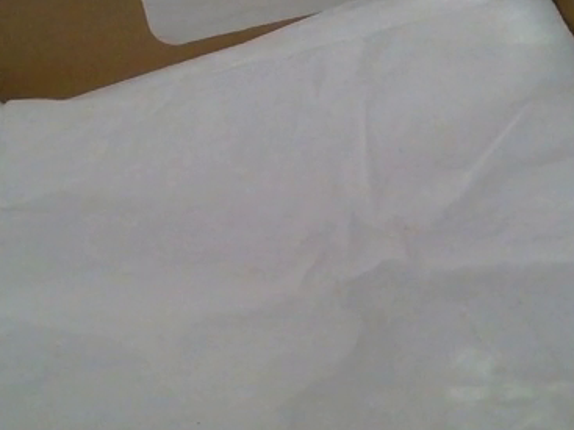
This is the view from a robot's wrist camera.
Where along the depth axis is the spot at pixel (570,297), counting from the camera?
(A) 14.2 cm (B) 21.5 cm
A
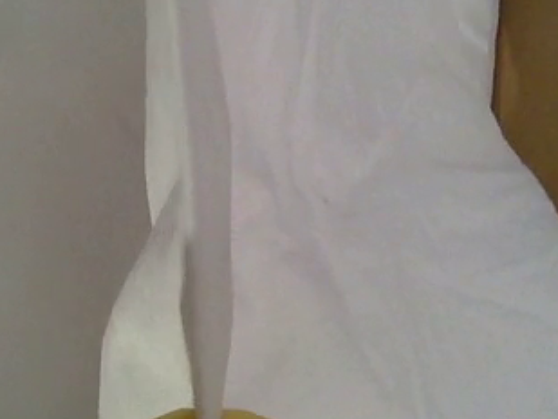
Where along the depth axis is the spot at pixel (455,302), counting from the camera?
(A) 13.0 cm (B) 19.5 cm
B
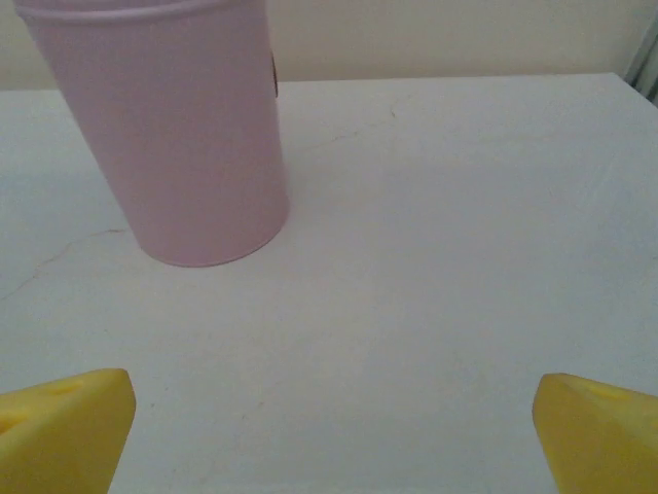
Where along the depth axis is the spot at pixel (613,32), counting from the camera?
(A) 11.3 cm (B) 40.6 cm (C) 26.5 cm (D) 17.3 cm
B
